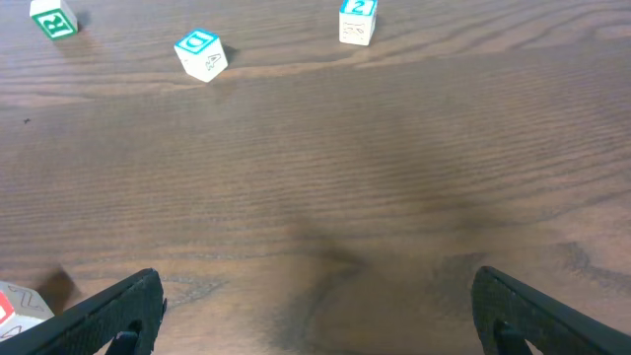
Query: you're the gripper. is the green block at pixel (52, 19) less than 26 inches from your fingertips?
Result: Yep
